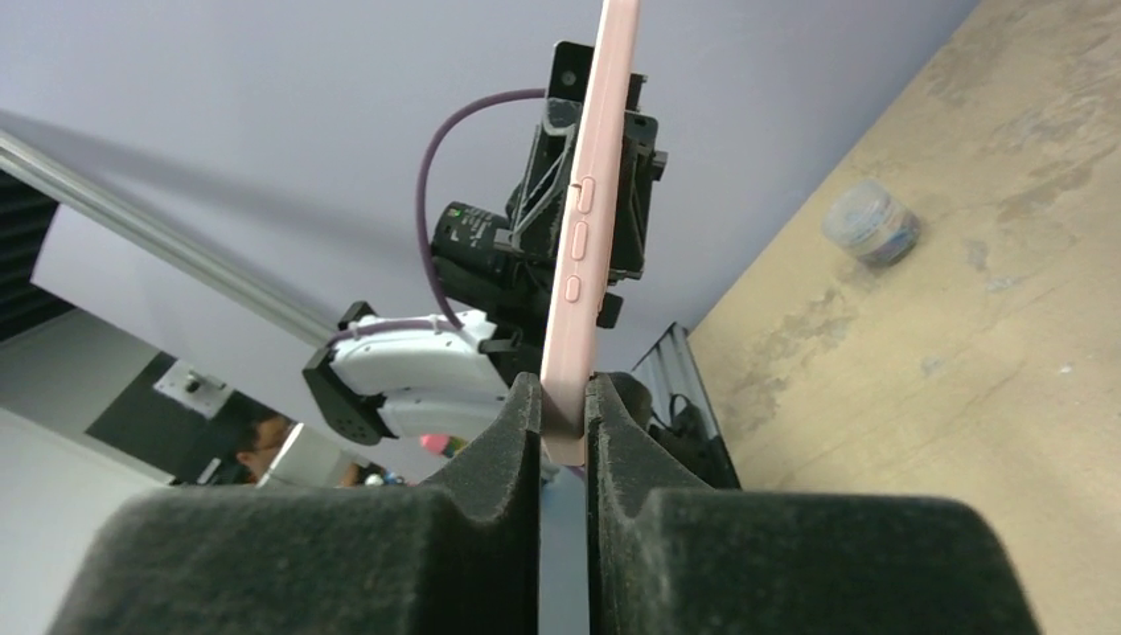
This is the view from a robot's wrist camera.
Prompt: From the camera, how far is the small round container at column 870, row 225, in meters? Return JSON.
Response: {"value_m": 0.471}

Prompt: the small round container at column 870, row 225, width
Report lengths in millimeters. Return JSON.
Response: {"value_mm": 71}

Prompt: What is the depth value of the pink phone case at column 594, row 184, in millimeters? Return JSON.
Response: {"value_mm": 143}

